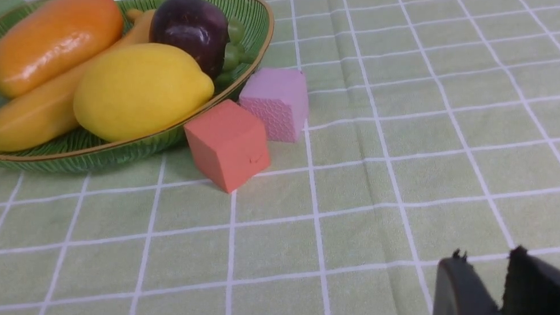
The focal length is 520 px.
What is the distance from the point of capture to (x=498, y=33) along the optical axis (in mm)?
406

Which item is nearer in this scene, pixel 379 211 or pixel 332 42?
pixel 379 211

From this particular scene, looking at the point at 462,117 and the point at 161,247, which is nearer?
the point at 161,247

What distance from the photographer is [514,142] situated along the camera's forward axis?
315 mm

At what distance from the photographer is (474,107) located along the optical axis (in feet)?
1.131

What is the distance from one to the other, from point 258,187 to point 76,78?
0.472ft

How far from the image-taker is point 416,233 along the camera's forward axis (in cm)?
27.4

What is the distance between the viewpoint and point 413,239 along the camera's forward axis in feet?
0.889

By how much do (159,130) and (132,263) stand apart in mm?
81

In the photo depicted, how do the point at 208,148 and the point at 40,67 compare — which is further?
the point at 40,67

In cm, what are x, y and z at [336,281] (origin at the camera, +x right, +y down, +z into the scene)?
(2.8, 6.2, 25.8)

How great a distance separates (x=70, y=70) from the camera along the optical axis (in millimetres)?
358

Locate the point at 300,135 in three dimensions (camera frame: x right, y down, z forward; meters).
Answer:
(0.014, -0.014, 0.345)

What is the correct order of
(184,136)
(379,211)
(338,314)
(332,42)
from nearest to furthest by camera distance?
(338,314), (379,211), (184,136), (332,42)

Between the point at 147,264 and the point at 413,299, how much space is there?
140 mm

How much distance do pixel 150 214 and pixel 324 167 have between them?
10.9 cm

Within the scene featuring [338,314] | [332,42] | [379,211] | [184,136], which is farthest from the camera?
[332,42]

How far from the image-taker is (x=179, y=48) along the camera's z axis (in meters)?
0.343

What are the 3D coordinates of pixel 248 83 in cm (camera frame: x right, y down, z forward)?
(-2.0, -4.7, 33.3)

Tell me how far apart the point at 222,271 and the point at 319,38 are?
239 mm

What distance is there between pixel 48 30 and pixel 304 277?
0.255m

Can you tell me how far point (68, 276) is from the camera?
0.925 feet

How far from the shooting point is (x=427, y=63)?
389 millimetres
